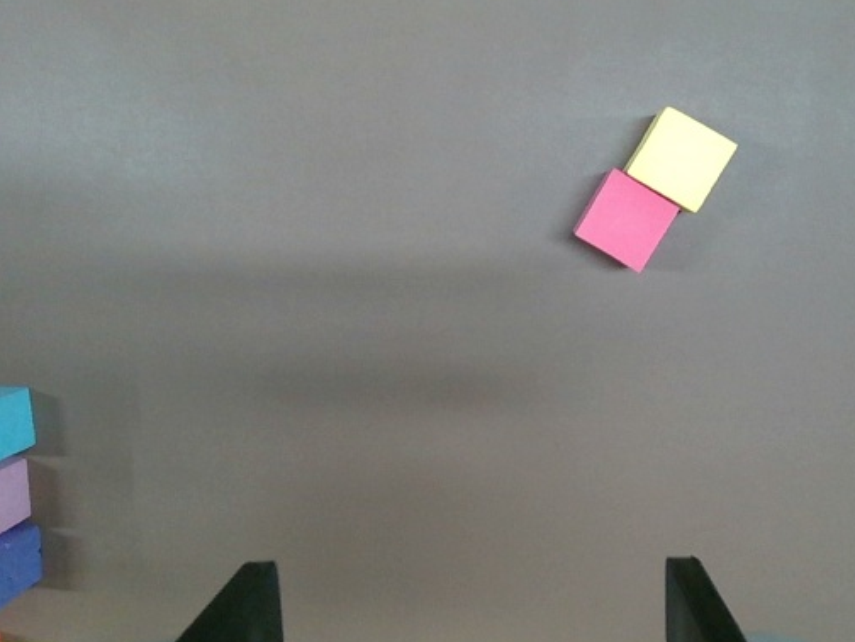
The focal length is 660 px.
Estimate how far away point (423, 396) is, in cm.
60.8
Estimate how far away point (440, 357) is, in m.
0.600
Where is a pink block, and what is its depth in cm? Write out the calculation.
Pixel: (625, 223)
Edges: (593, 200), (660, 240)
Size in the image = √((660 − 593)² + (240 − 200)²) = 78 px
Physical size ≈ 6.1 cm
Depth = focal length × physical size / size in the image = 660 × 6.1 / 78 = 51.6 cm
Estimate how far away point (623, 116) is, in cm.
54.9
